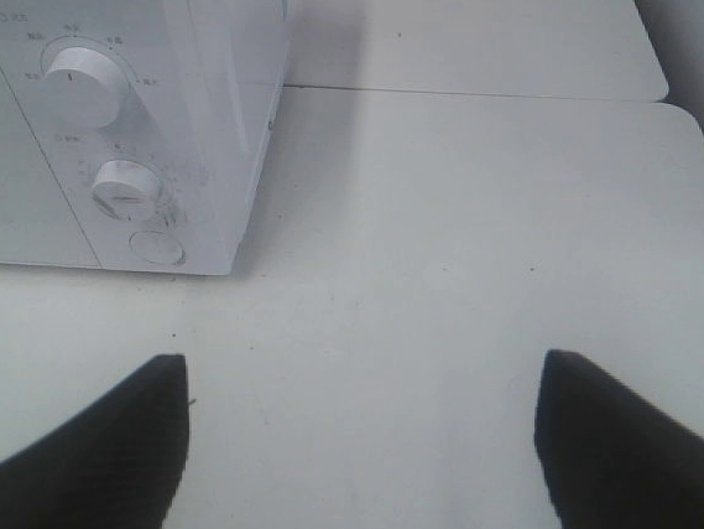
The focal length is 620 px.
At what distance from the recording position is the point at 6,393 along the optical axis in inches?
16.10

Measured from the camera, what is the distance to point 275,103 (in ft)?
1.830

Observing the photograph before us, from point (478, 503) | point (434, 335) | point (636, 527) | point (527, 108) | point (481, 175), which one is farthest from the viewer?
point (527, 108)

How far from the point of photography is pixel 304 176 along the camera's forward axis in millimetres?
530

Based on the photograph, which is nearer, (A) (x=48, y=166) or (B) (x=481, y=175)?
(A) (x=48, y=166)

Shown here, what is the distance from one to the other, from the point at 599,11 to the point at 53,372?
0.656 meters

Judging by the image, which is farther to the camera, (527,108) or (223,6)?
(527,108)

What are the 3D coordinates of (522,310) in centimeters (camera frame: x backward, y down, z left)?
(-44.4, 3.3, -12.3)

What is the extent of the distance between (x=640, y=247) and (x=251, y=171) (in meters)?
0.309

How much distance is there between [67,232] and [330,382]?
0.663 ft

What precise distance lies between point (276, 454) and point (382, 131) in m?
0.309

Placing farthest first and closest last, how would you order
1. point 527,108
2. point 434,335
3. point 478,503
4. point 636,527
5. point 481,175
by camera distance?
point 527,108, point 481,175, point 434,335, point 478,503, point 636,527

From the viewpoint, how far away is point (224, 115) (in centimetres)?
39.0

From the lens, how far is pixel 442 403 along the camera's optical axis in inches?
15.76

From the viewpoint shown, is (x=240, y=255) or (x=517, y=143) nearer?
(x=240, y=255)

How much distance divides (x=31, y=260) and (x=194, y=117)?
0.645 ft

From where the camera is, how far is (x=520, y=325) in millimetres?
437

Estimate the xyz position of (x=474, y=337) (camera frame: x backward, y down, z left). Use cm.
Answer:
(-43.1, 5.1, -8.5)

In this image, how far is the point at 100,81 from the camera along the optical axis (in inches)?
11.75

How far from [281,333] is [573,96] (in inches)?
14.92

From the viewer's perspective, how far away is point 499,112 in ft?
1.916

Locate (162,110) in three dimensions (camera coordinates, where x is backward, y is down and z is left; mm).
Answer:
(-329, -82, 101)

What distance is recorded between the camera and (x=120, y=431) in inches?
3.54
